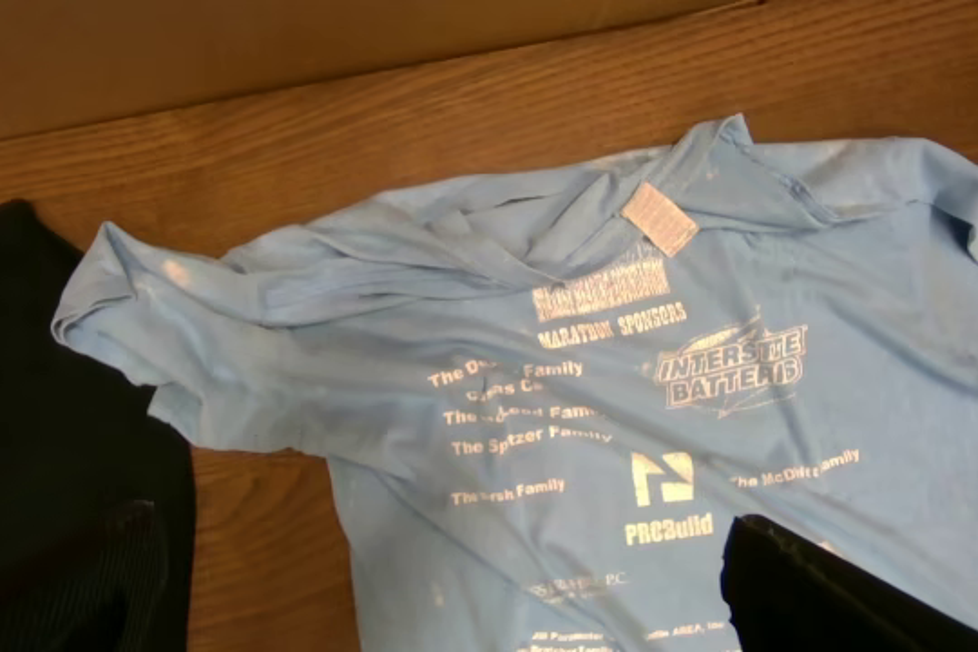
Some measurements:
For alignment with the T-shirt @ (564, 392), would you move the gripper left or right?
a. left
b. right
b.
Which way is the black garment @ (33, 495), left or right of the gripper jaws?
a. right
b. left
b.
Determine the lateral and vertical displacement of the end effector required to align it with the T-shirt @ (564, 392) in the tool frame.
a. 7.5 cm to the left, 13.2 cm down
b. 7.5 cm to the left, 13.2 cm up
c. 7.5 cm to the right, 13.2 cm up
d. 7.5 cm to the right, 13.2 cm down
d.
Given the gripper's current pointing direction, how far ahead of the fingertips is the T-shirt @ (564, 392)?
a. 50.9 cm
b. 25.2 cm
b.
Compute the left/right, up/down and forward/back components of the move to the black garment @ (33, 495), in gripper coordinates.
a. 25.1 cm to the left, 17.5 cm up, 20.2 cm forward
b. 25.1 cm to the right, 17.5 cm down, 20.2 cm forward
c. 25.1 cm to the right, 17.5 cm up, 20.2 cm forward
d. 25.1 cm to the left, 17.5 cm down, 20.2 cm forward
d.
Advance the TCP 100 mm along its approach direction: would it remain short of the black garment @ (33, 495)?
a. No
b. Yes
b.
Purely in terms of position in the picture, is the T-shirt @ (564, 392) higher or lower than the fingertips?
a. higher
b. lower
a.
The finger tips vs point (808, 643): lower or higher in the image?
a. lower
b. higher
b.
